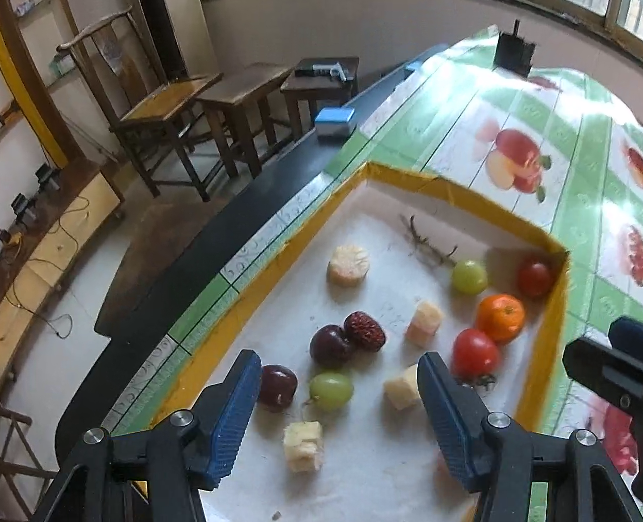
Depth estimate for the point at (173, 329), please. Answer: 0.20 metres.
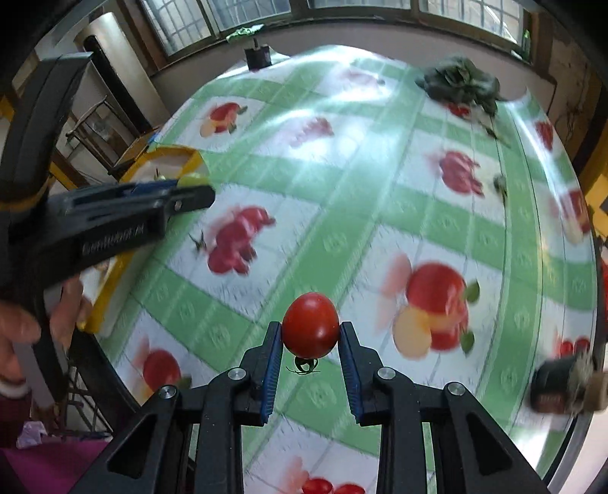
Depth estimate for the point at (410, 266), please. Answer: 0.20 metres.
